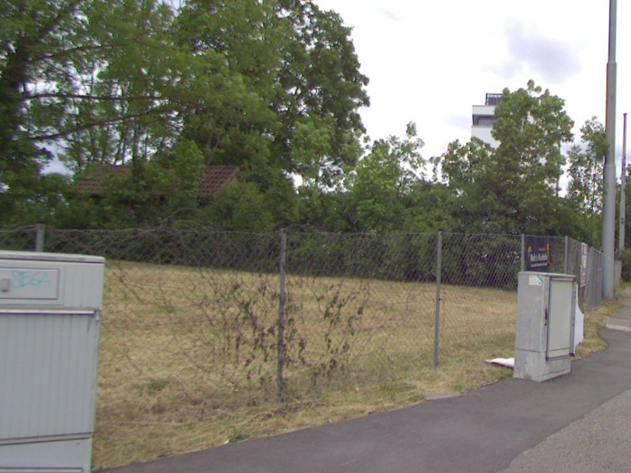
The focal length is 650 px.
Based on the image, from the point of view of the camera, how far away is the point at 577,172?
64.8 ft

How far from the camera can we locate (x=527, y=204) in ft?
60.2

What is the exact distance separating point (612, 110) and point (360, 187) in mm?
8445

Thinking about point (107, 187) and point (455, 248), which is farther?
point (107, 187)

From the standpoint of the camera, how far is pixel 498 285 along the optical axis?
19.5 metres

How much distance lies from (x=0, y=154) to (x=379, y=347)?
14827 millimetres

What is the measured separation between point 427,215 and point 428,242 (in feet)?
4.06

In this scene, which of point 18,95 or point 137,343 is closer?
point 137,343

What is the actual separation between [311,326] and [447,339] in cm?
205

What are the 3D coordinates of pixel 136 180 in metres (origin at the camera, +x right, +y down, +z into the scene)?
(-6.63, -2.06, 26.11)

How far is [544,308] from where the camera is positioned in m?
6.66

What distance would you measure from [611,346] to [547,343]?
2.80 m

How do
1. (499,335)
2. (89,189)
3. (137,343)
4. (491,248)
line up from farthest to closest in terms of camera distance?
1. (89,189)
2. (491,248)
3. (499,335)
4. (137,343)

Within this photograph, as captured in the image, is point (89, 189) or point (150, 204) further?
point (89, 189)

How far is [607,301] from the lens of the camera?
17796mm

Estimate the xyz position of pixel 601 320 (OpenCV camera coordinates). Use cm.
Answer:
(576, 165, 1232)

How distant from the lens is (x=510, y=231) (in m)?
19.6

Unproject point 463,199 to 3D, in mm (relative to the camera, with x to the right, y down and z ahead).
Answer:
(4687, -1155, 20042)

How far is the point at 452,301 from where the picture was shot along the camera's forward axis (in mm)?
14739

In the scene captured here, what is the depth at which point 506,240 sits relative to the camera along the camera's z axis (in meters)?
18.8

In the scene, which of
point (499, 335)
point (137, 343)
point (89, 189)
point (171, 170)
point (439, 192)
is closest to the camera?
point (137, 343)

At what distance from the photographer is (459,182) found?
20649 mm

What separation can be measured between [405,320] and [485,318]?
181 centimetres
